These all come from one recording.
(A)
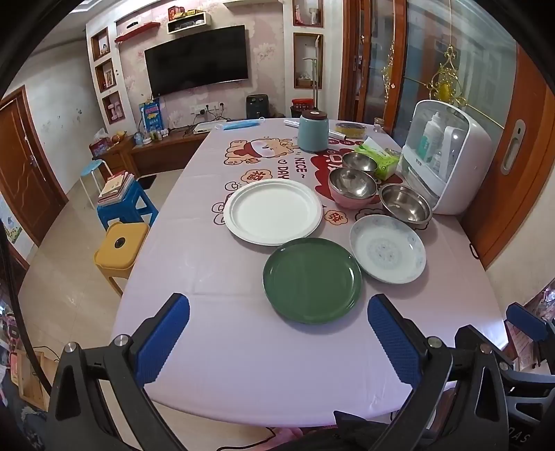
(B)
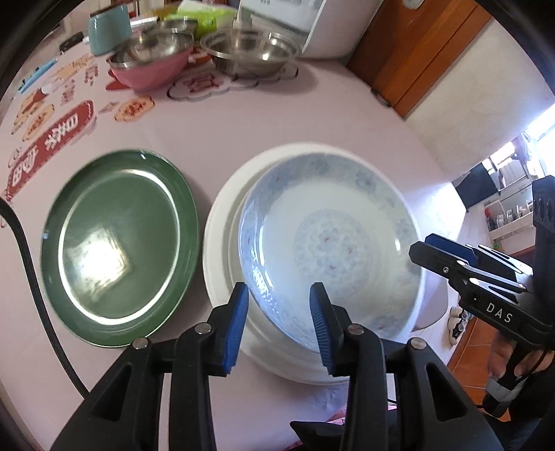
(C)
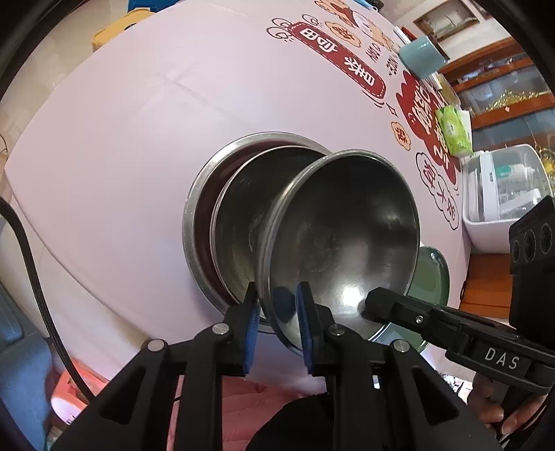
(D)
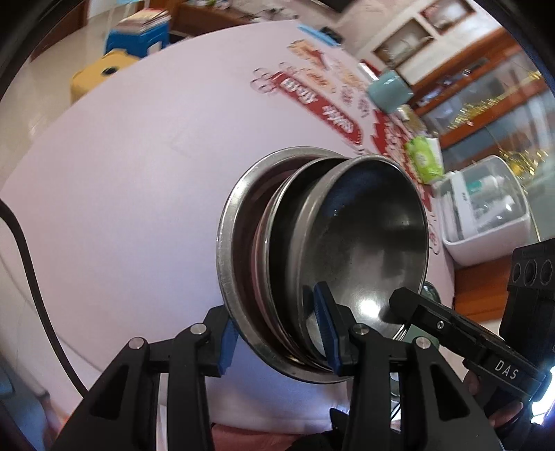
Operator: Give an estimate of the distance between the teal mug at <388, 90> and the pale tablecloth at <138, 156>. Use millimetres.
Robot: 627 millimeters
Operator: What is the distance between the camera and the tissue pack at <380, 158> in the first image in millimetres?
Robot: 564 millimeters
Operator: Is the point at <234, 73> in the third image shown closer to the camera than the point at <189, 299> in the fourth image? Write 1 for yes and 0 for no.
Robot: 0
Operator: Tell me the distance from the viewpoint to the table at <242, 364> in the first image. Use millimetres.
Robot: 277 millimeters
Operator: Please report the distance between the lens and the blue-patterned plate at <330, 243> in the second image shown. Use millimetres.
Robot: 188 millimeters
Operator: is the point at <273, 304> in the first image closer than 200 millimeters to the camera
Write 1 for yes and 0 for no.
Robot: 0
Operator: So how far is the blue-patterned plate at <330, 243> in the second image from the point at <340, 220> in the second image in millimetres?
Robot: 27 millimeters
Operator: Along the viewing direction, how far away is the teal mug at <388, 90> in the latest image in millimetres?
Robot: 441 millimeters
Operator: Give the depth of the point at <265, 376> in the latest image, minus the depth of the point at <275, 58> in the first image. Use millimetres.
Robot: -1397 millimeters
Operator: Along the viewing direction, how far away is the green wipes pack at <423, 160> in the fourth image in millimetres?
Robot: 458 millimeters
